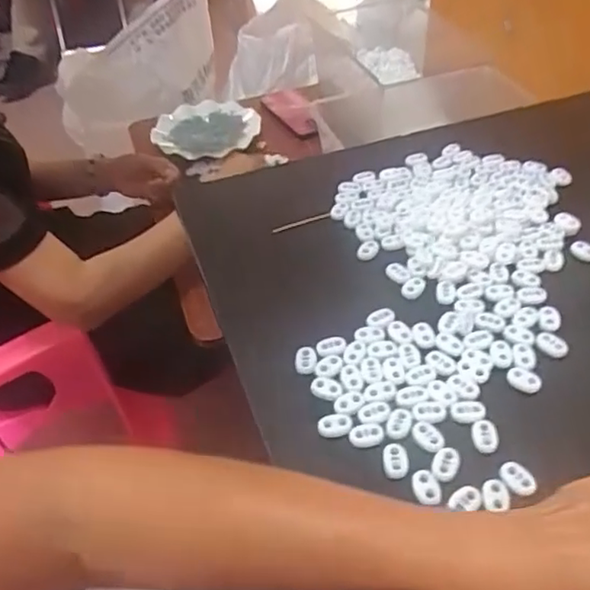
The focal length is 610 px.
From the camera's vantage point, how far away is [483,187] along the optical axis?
1.848 ft

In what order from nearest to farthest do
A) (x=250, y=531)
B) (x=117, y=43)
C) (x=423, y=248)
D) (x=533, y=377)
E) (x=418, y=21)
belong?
1. (x=250, y=531)
2. (x=533, y=377)
3. (x=423, y=248)
4. (x=418, y=21)
5. (x=117, y=43)

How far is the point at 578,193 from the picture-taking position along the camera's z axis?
22.66 inches

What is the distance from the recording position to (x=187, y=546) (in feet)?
0.931

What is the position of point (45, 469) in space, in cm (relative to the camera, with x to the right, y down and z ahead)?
(-12.5, 8.8, 30.4)

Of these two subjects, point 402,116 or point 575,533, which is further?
point 402,116

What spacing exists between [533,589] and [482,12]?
4.127ft

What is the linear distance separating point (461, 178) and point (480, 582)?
16.16 inches

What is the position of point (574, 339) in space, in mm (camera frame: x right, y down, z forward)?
(206, 33, 447)

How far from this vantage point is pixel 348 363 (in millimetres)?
434

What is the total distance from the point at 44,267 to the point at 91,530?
0.484 meters

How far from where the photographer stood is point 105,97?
1399 millimetres

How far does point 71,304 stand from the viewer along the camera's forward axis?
2.398 ft

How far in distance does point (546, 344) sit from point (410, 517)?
0.217 m

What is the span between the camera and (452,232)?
516 millimetres

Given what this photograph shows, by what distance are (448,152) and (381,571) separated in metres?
0.451

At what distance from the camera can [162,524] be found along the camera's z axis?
0.943 ft

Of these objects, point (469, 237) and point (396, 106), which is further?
point (396, 106)

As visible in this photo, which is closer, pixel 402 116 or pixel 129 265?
pixel 129 265

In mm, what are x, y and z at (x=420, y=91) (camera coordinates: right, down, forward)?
(188, -305, 909)

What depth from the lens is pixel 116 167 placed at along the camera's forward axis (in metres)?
0.965

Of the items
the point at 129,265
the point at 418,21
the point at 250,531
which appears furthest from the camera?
the point at 418,21

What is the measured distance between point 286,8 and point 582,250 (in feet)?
3.702
